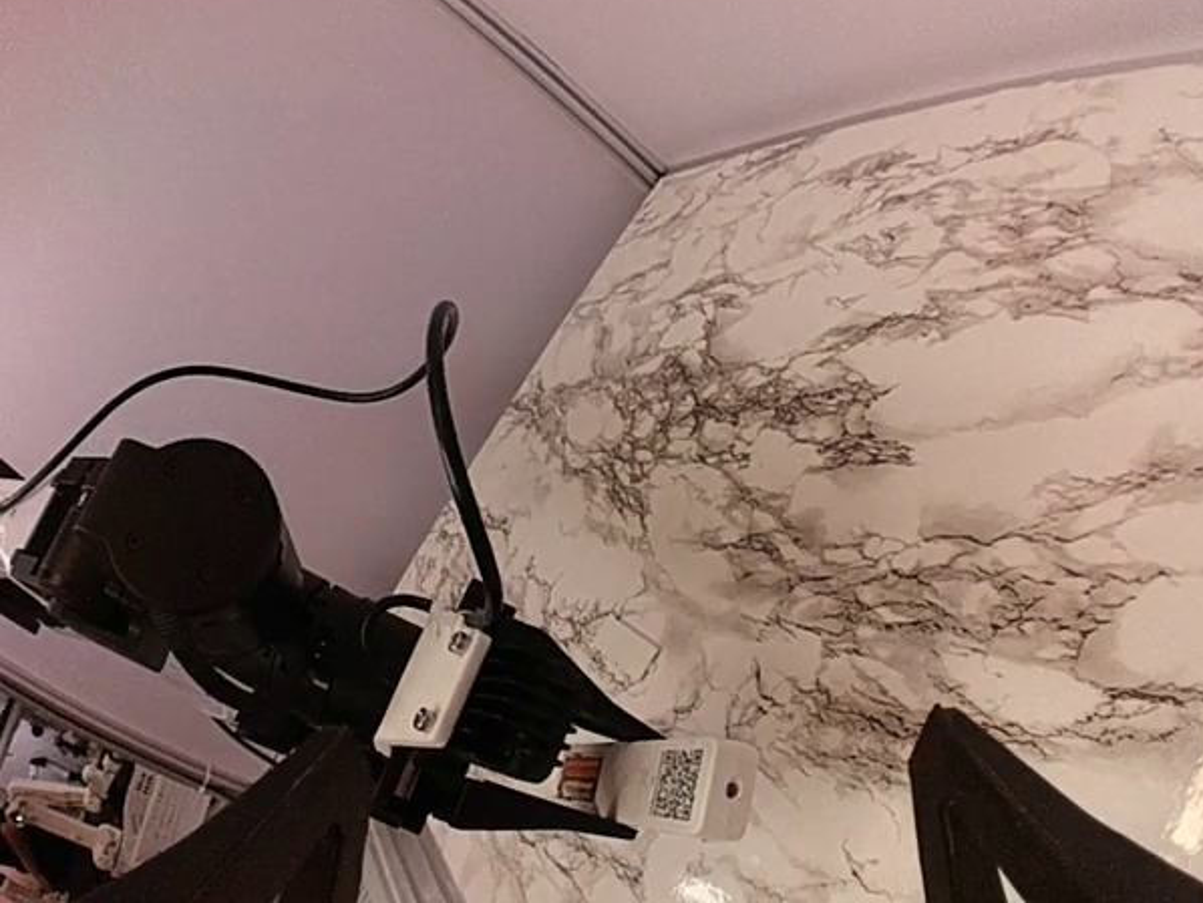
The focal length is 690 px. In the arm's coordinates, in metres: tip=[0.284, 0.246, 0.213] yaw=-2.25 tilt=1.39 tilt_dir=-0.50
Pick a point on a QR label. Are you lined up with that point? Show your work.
QR label: pixel (680, 763)
Going straight down, the gripper lands at: (1021, 858)
Offset right in the image: about -0.083 m
Offset up in the image: about 0.051 m
Image right, in the arm's axes = (cos(yaw), sin(yaw)) = (cos(-2.25), sin(-2.25)) = (-0.628, -0.778)
Image up, in the arm's axes = (-sin(yaw), cos(yaw)) = (0.778, -0.628)
Move = offset right * image right + offset up * image up = -0.083 * (-0.628, -0.778) + 0.051 * (0.778, -0.628) = (0.092, 0.033) m
New position = tip + move = (0.284, 0.246) + (0.092, 0.033) = (0.376, 0.279) m
Distance to move = sqrt(0.092^2 + 0.033^2) = 0.098 m
Lined up (within 0.02 m)? 0.098 >= 0.02, so no
